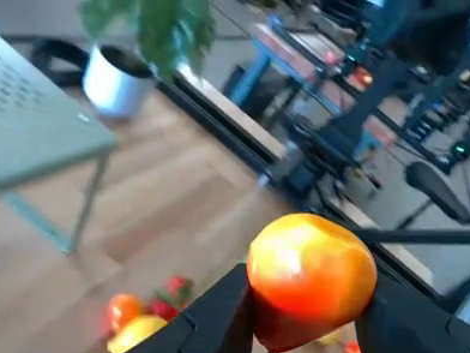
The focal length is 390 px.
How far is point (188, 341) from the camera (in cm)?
6.4
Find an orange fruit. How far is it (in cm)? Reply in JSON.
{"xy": [312, 279], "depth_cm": 8.0}
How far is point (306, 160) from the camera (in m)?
0.722
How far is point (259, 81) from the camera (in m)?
1.834
